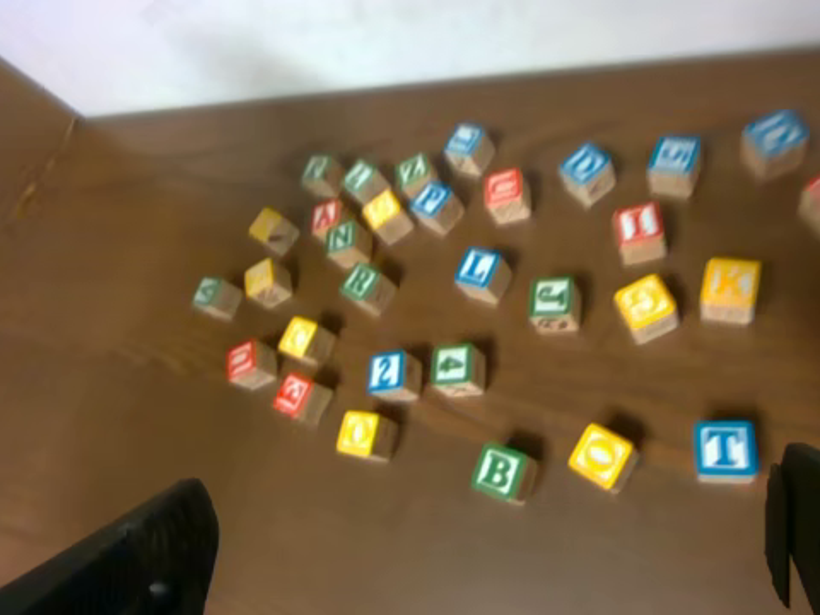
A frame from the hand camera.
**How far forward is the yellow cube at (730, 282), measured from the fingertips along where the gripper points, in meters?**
roughly 0.250m

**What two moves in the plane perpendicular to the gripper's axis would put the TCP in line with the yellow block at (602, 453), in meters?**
0.075m right and 0.149m down

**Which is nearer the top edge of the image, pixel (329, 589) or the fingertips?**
the fingertips

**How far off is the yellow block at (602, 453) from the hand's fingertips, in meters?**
roughly 0.257m

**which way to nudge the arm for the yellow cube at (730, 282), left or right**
right

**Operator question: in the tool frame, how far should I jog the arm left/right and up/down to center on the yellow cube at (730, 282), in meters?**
0.157m right and 0.060m down

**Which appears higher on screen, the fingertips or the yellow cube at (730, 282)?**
the yellow cube at (730, 282)

